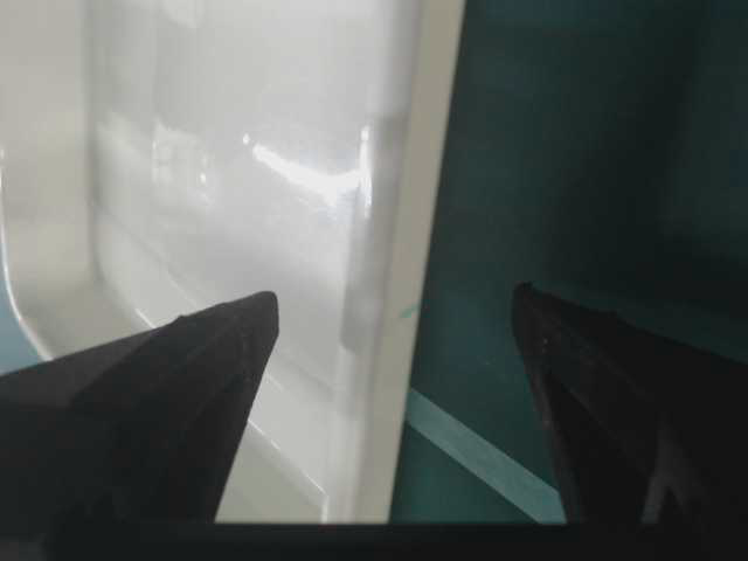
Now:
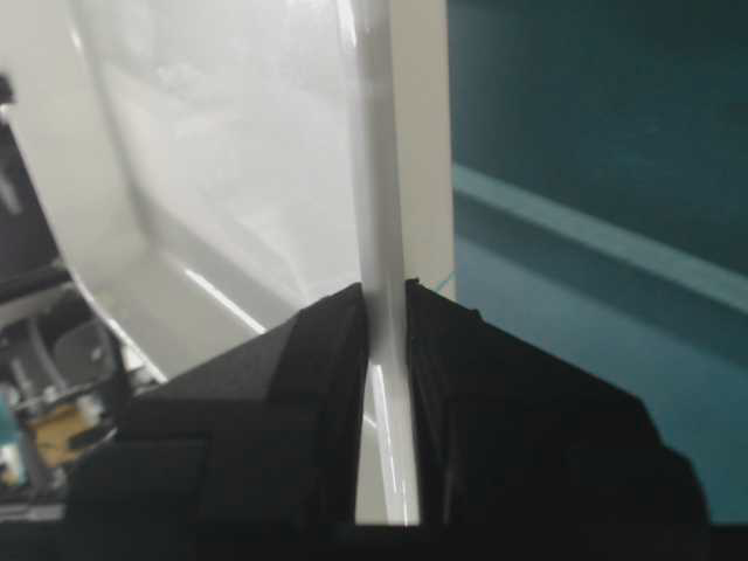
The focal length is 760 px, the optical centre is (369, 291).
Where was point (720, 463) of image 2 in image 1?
out of view
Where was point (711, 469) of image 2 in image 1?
out of view
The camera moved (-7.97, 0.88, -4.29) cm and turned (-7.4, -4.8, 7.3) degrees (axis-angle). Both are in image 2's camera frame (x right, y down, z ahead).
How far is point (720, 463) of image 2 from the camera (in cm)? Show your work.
In image 1: out of view, so can't triangulate
Estimated depth ≈ 27.0 cm
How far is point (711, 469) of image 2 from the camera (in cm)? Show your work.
In image 1: out of view, so can't triangulate
Estimated depth ≈ 27.4 cm
